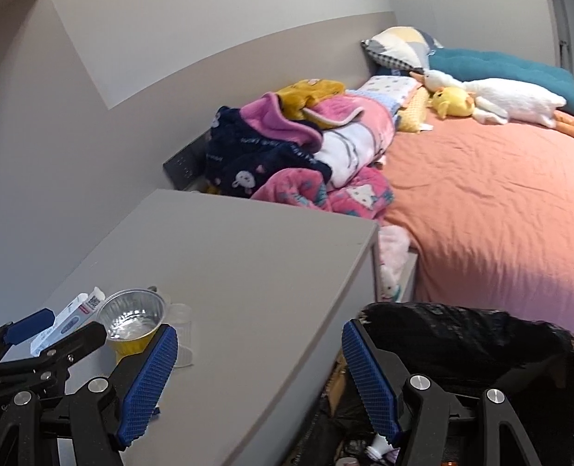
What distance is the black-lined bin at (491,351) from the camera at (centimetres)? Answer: Looks like 27.6 centimeters.
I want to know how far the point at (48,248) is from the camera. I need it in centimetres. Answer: I'd estimate 41.2 centimeters.
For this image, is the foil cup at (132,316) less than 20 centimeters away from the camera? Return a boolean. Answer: false
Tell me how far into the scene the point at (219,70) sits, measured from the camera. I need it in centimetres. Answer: About 66.8 centimeters from the camera.
